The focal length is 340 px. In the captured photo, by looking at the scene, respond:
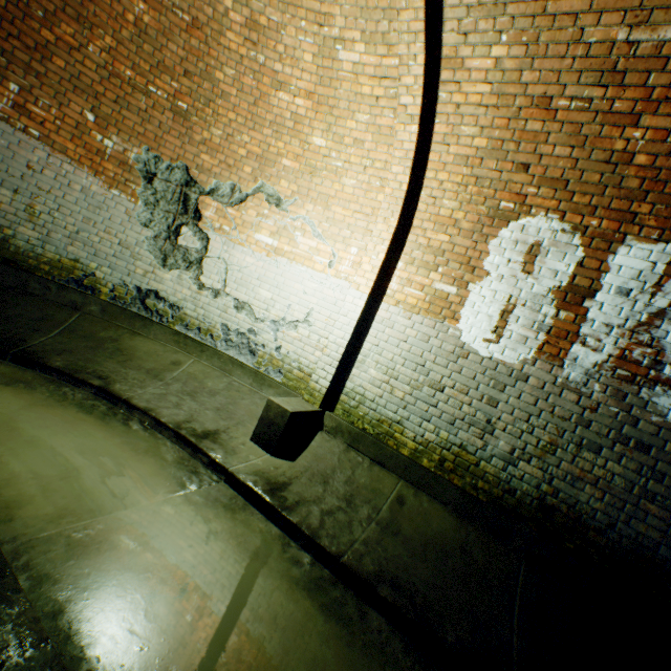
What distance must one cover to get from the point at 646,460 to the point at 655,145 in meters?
2.73

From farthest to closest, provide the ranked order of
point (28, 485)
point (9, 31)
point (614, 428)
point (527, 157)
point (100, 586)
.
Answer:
point (9, 31) → point (527, 157) → point (614, 428) → point (28, 485) → point (100, 586)

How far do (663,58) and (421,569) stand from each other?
4.40 metres

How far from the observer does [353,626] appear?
2158 mm

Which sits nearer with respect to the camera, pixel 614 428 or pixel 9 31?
pixel 614 428

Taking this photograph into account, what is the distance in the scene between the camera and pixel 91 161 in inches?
183

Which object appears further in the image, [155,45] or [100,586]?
[155,45]

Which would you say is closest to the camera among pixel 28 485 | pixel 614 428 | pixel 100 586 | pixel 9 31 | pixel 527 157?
pixel 100 586

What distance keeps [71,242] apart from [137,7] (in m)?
3.03

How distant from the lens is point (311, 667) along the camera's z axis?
1.78m

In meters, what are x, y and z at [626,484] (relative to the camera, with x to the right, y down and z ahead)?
(2.63, 1.35, 3.04)

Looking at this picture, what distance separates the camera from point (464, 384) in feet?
12.3

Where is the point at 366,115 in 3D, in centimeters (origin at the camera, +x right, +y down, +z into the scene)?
(37, -266, 407)

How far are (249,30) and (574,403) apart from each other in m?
5.49

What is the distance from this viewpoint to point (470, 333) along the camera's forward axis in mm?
3801

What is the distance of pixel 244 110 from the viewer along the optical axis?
4.61m

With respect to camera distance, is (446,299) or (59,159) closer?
(446,299)

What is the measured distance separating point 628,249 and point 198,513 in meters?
4.41

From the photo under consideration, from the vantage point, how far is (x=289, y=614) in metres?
2.04

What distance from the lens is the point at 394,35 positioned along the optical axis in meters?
3.39

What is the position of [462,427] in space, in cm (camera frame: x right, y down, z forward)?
(140, 101, 368)

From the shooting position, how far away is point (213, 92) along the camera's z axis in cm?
455

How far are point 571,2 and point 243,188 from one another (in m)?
4.01
